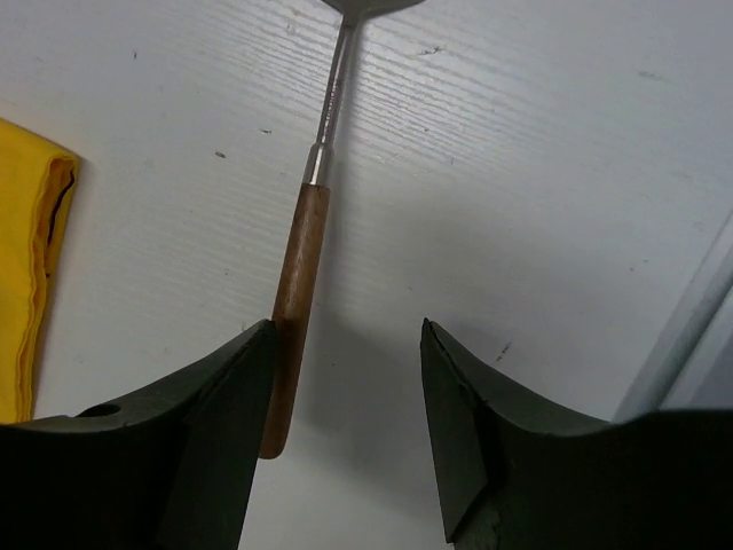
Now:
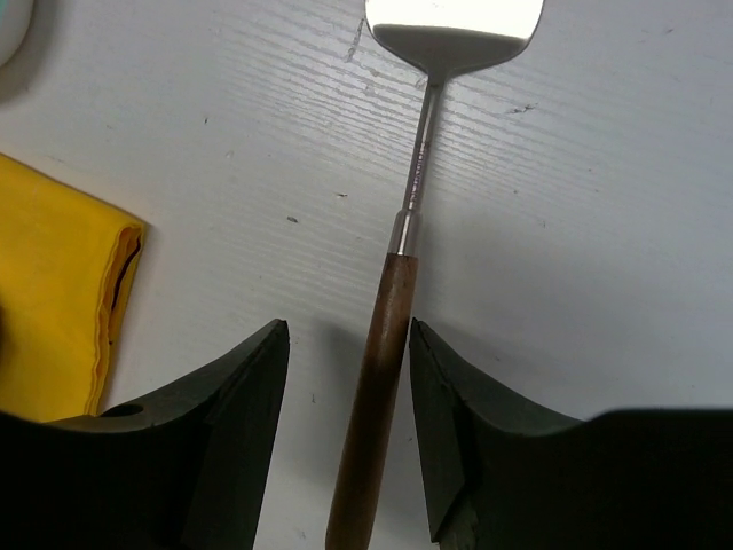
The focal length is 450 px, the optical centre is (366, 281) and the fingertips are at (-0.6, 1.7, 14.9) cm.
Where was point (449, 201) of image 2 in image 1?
[364, 138]
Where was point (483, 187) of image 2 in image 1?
[396, 125]
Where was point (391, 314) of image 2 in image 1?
[303, 238]
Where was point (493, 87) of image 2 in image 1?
[405, 29]
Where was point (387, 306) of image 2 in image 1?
[300, 231]
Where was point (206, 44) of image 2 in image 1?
out of view
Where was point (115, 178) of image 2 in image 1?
[46, 111]
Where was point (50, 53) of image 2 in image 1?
out of view
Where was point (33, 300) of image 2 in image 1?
out of view
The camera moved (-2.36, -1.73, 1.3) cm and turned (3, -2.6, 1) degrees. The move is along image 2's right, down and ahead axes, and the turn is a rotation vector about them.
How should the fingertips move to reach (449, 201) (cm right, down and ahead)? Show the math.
Match in image 1: (364, 138)
Lens distortion: small
With the camera's turn undone = (364, 138) rotated by (-3, 2.6, -1) degrees = (382, 163)
Shift in x = 382 − 449 = -67 px
Pixels from centre = 382 − 366 = 16 px
Depth = (focal length × move right − pixels from centre × move ahead) / shift = (450 × (-2.36) − 16 × 1.3) / (-67) = (-1062 − 20.8) / (-67) = -1082.8 / (-67) = 16.2 cm
Right of the camera = (x − centre x) × depth / focal length = (449 − 366) × 16.2 / 450 = 3.0 cm
Down from the camera = (y − centre y) × depth / focal length = (201 − 281) × 16.2 / 450 = -2.9 cm
From the fingertips = (right, down, depth) − fingertips = (3.0, -2.9, 16.2) − (-0.6, 1.7, 14.9) = (3.6, -4.6, 1.3) cm
Between the fingers? no
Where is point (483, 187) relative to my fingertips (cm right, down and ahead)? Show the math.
Match in image 1: (396, 125)
Lens distortion: small
With the camera's turn undone = (396, 125) rotated by (-3, 2.6, -1) degrees = (413, 150)
Shift in x = 413 − 483 = -70 px
Pixels from centre = 413 − 366 = 47 px
Depth = (focal length × move right − pixels from centre × move ahead) / shift = (450 × (-2.36) − 47 × 1.3) / (-70) = (-1062 − 61.1) / (-70) = -1123.1 / (-70) = 16.0 cm
Right of the camera = (x − centre x) × depth / focal length = (483 − 366) × 16.0 / 450 = 4.2 cm
Down from the camera = (y − centre y) × depth / focal length = (187 − 281) × 16.0 / 450 = -3.3 cm
From the fingertips = (right, down, depth) − fingertips = (4.2, -3.3, 16.0) − (-0.6, 1.7, 14.9) = (4.8, -5.0, 1.1) cm
Between the fingers? no
